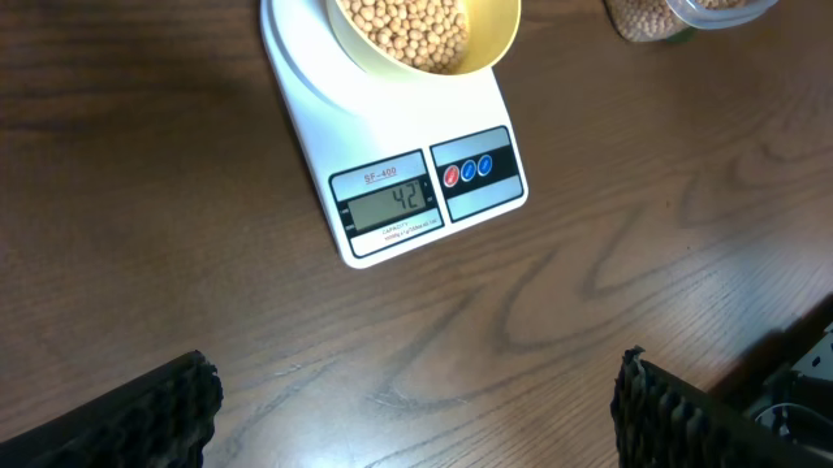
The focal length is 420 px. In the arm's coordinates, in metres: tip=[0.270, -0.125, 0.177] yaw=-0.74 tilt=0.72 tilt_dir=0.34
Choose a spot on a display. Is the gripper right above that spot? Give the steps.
Display: at (396, 206)
Where the gripper would land: (304, 331)
Offset right in the image ≈ 0.051 m
Offset up in the image ≈ 0.080 m
Image right, in the arm's axes = (cos(yaw), sin(yaw)) = (cos(-0.74), sin(-0.74)) = (0.738, -0.674)
Image up, in the arm's axes = (-sin(yaw), cos(yaw)) = (0.674, 0.738)
Move = offset right × image right + offset up × image up = 0.051 × (0.738, -0.674) + 0.080 × (0.674, 0.738) = (0.092, 0.025) m
Goal = tip + move = (0.270, -0.125) + (0.092, 0.025) = (0.362, -0.100) m
Length of the move = √(0.092² + 0.025²) = 0.095 m
Lined up (within 0.02 m)? 0.095 ≥ 0.02, so no
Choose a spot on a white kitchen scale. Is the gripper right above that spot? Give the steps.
White kitchen scale: at (389, 143)
Where the gripper would land: (304, 331)
Offset right in the image ≈ 0.044 m
Offset up in the image ≈ 0.120 m
Image right, in the arm's axes = (cos(yaw), sin(yaw)) = (cos(-0.74), sin(-0.74)) = (0.738, -0.674)
Image up, in the arm's axes = (-sin(yaw), cos(yaw)) = (0.674, 0.738)
Move = offset right × image right + offset up × image up = 0.044 × (0.738, -0.674) + 0.120 × (0.674, 0.738) = (0.113, 0.059) m
Goal = tip + move = (0.270, -0.125) + (0.113, 0.059) = (0.383, -0.066) m
Length of the move = √(0.113² + 0.059²) = 0.127 m
Lined up (within 0.02 m)? 0.127 ≥ 0.02, so no
